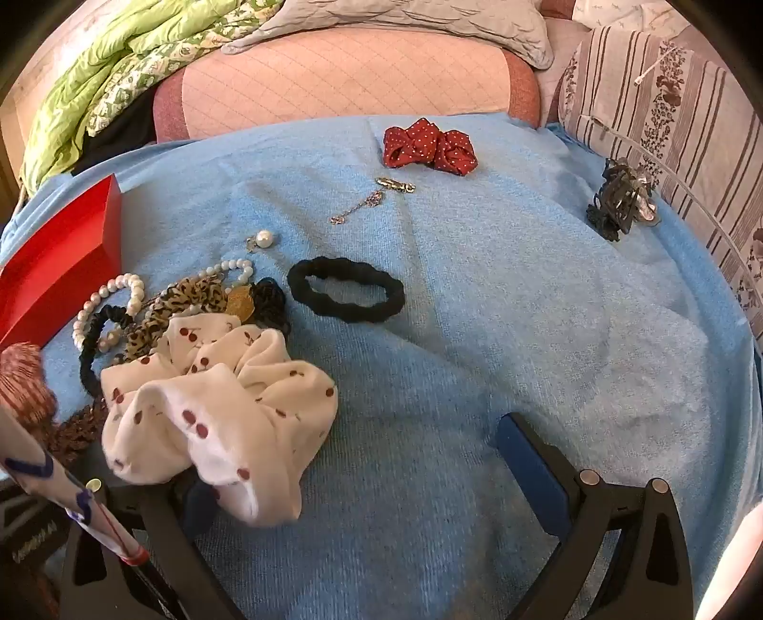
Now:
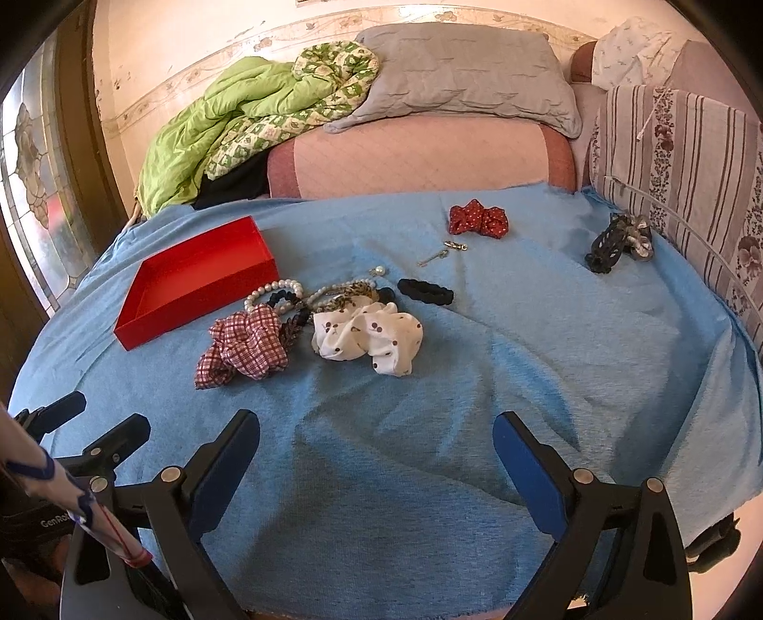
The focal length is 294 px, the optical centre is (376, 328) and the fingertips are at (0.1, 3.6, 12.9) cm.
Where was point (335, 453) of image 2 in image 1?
out of view
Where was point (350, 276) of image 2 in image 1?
[217, 253]
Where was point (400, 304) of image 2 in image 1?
[294, 326]
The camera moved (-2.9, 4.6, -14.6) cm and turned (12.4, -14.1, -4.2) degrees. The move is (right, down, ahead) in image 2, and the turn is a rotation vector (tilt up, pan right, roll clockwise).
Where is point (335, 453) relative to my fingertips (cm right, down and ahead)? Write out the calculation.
Same point in image 1: out of view, so can't triangulate
Estimated depth ≈ 16.6 cm
Right of the camera ≈ -2.5 cm
Down from the camera ≈ 7.6 cm
Offset = (right, down, depth) - fingertips = (-2.5, 7.6, 16.6) - (0.1, 3.6, 12.9) = (-2.6, 4.0, 3.7) cm
Would closing now pinch that exact spot? no
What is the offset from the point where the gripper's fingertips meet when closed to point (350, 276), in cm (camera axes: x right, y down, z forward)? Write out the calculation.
Same point in image 1: (217, 253)
Lens distortion: too large to triangulate
Estimated depth ≈ 34.6 cm
Right of the camera ≈ -3.1 cm
Down from the camera ≈ -6.3 cm
Offset = (right, down, depth) - fingertips = (-3.1, -6.3, 34.6) - (0.1, 3.6, 12.9) = (-3.2, -9.9, 21.7) cm
Would closing now pinch that exact spot? no
